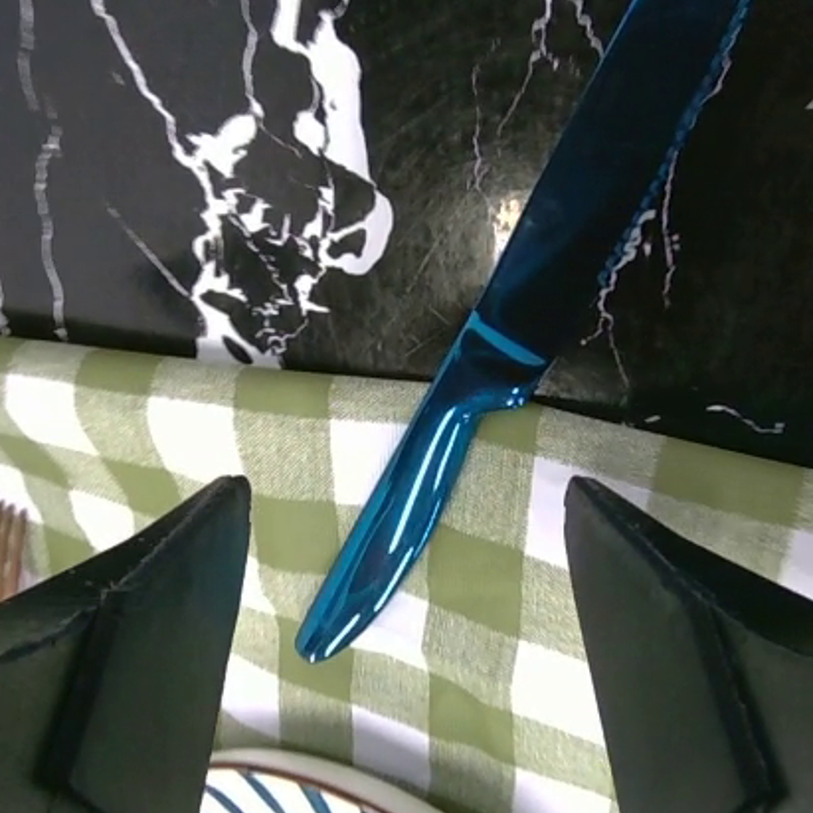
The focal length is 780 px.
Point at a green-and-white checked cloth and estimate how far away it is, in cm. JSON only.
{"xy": [459, 699], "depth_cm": 20.0}
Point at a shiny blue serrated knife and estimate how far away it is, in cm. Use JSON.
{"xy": [667, 56], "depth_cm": 12.6}
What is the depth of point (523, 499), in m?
0.166
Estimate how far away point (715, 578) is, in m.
0.095
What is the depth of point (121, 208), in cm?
19.6
